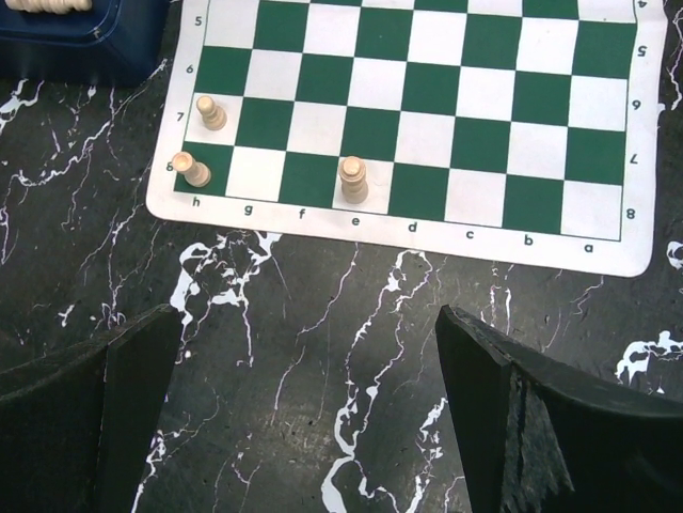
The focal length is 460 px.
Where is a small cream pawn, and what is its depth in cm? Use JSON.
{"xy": [191, 168], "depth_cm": 29.3}
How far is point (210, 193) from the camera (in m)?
0.318
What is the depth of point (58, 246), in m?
0.323
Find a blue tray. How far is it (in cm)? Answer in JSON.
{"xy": [94, 47], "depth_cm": 28.9}
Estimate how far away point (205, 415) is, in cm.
29.8
